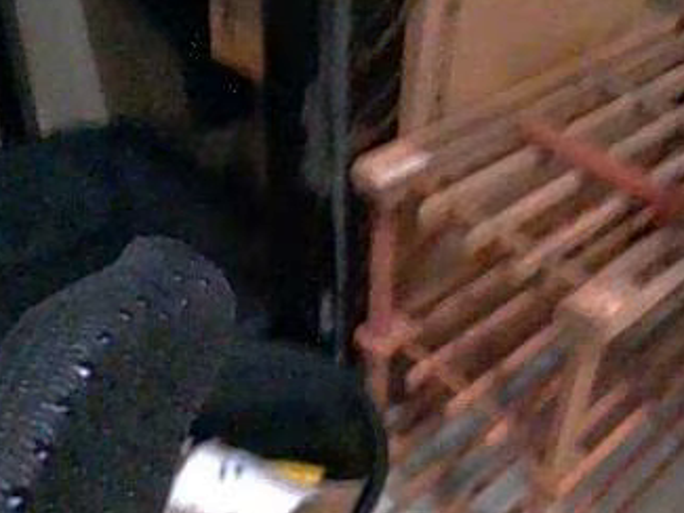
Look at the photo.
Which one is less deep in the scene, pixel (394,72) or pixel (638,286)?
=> Pixel (638,286).
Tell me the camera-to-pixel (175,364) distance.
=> Approx. 9.1 cm.
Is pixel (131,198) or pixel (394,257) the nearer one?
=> Pixel (394,257).
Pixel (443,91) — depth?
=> Approx. 73.6 cm.
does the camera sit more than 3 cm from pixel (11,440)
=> Yep.
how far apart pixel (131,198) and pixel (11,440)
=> Approx. 95.2 cm.
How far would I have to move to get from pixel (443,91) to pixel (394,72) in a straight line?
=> Approx. 8.1 cm.
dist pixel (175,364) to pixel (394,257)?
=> Approx. 64.1 cm.
